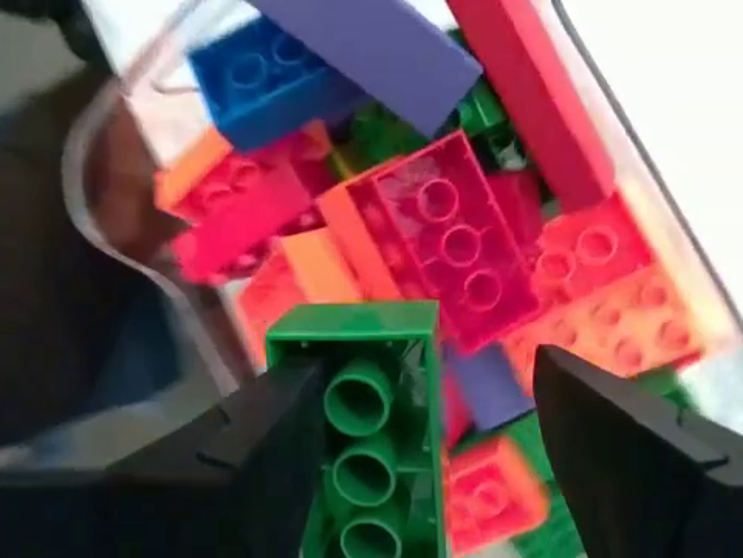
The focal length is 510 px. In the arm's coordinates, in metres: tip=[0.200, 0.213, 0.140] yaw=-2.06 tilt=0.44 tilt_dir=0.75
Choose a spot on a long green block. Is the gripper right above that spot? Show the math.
Long green block: at (366, 419)
Spot straight below the gripper: (438, 366)
Error right in the image ~ -0.008 m
Error up in the image ~ -0.004 m
Image right, in the arm's axes = (cos(yaw), sin(yaw)) = (cos(-2.06), sin(-2.06)) = (-0.470, -0.883)
Image up, in the arm's axes = (-sin(yaw), cos(yaw)) = (0.883, -0.470)
Move = error right * image right + error up * image up = -0.008 * (-0.470, -0.883) + (-0.004) * (0.883, -0.470) = (0.000, 0.009) m
Target = tip + move = (0.200, 0.213) + (0.000, 0.009) = (0.200, 0.222) m
Distance to move = sqrt(0.000**2 + 0.009**2) = 0.009 m
Lined up (within 0.02 m)? 0.009 < 0.02, so yes
